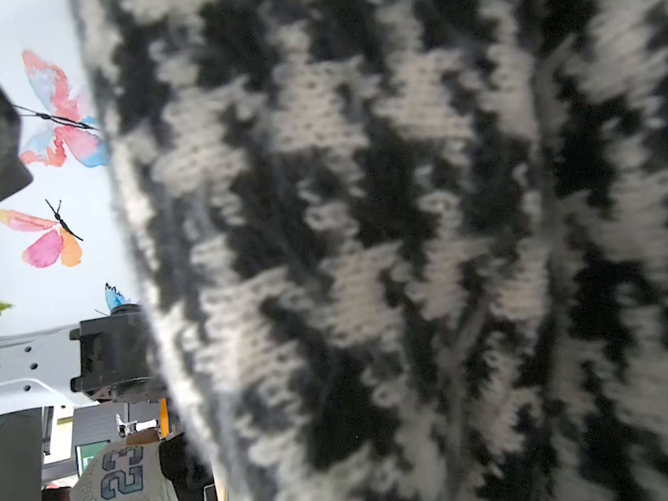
Operator: I need to know if pixel x=614, y=60 is closer than 34 mm to the camera.
Robot: no
Operator: Given pixel x=39, y=349 and pixel x=40, y=22, return the one farther from the camera.
Robot: pixel x=40, y=22
Operator: Length of the straight line joining pixel x=40, y=22 and pixel x=614, y=60?
Robot: 654 mm
Operator: I'm trying to figure out if pixel x=32, y=195 or pixel x=348, y=181 is closer to the camera. Which?
Robot: pixel x=348, y=181
Operator: How far does pixel x=603, y=131 lie from the point of view of this shot?
Robot: 64 mm
Operator: Report the depth value at pixel x=330, y=72.
Robot: 56 mm
